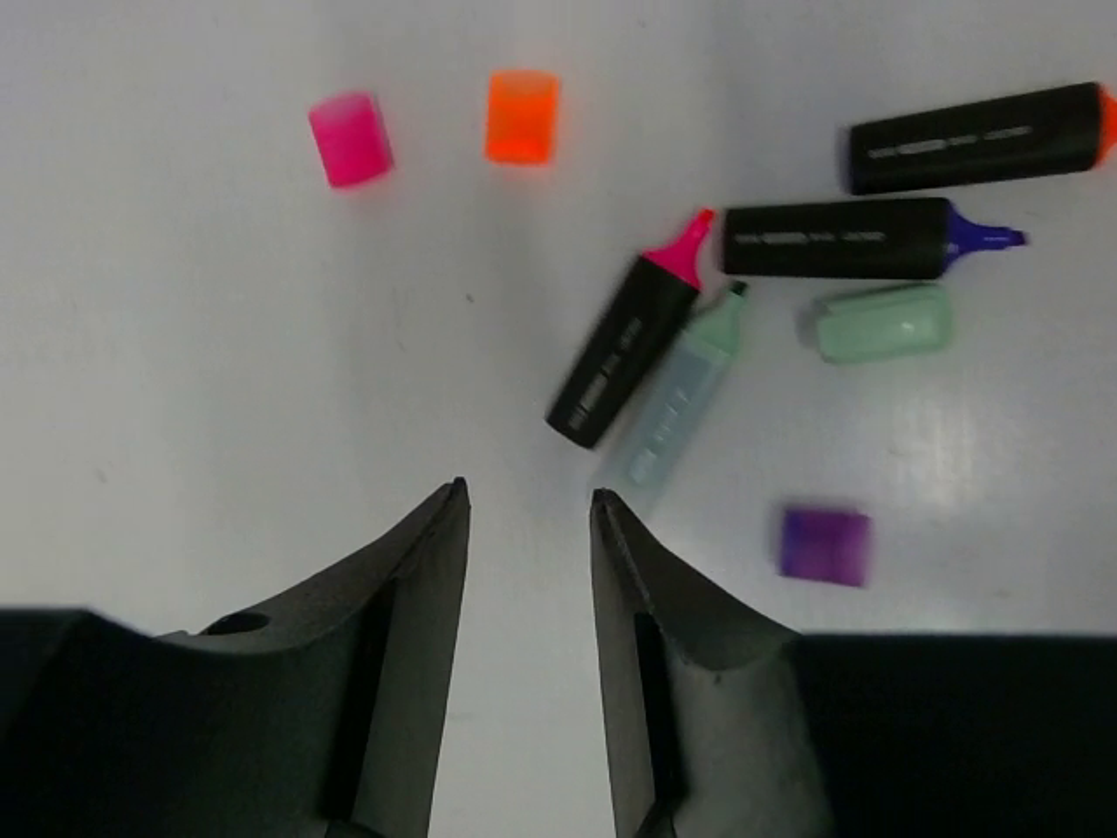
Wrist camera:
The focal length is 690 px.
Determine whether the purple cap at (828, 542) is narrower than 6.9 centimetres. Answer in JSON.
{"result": true}

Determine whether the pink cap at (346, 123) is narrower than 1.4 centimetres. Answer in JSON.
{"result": false}

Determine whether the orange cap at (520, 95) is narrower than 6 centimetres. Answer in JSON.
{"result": true}

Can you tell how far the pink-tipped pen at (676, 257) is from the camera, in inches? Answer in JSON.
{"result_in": 9.9}

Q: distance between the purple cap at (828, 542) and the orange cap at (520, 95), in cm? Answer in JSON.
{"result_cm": 20.3}

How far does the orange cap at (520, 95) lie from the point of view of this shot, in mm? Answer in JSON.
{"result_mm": 260}

